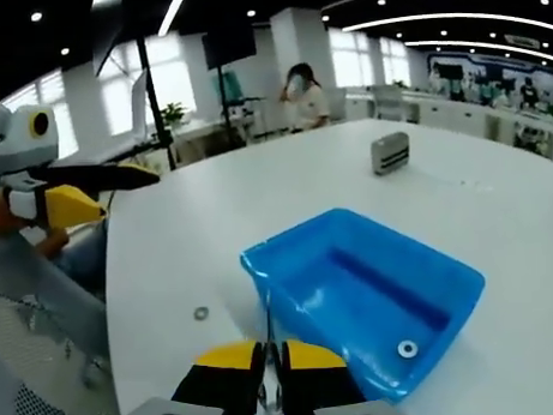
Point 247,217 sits 0.382 meters from the camera.
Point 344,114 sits 2.468 meters from the camera.
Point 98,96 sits 3.035 meters from the camera.
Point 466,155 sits 0.533 meters from the camera.
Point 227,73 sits 1.731 meters from the camera.
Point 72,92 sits 2.754 meters from the camera.
